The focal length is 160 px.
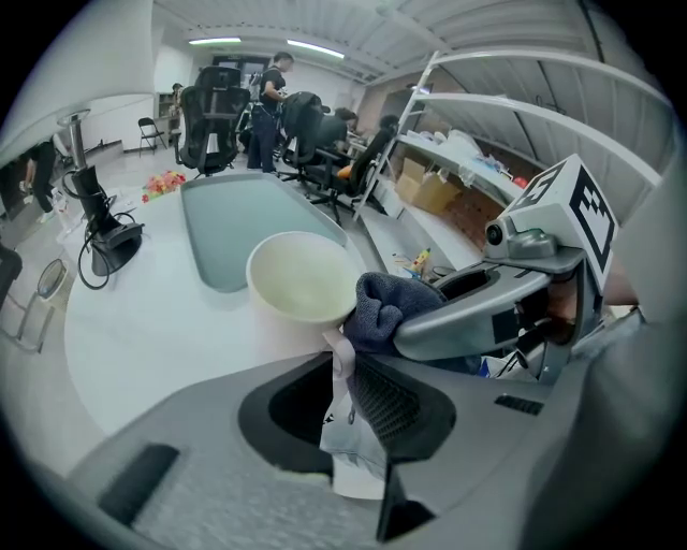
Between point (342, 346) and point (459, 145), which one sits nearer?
point (342, 346)

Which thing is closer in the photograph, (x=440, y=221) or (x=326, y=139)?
(x=440, y=221)

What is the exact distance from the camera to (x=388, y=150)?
4.316 feet

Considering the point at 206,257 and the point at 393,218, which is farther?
the point at 393,218

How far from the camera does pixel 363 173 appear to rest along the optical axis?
53.85 inches

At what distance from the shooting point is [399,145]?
1.87 meters

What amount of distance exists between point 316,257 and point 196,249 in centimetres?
18.5

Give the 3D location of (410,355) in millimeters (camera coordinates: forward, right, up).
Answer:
(91, 42, -51)

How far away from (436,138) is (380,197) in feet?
5.08

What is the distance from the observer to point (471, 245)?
3.462 feet

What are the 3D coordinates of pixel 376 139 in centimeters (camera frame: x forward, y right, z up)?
(110.8, 27.3, 111.6)

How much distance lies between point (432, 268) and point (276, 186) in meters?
1.37

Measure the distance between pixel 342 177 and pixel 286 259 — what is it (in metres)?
1.51

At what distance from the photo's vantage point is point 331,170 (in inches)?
50.76

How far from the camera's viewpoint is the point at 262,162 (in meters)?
1.85

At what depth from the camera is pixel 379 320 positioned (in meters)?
0.10

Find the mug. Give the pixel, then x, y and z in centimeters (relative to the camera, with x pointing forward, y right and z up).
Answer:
[305,283], at (13.8, -3.3, -0.8)

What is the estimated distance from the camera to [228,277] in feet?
0.58

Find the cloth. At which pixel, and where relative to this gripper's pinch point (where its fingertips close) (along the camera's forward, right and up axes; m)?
(389, 307), offset (-0.011, 0.021, 0.032)
